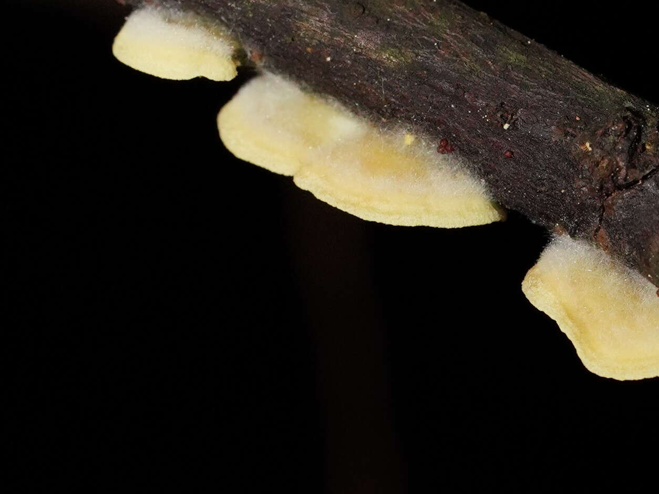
depth of the knot on branch
I need it in centimeters. No need to be exact. About 10 cm
depth of the fungus cap near x=351, y=157
I need it in centimeters. No need to be exact. About 11 cm
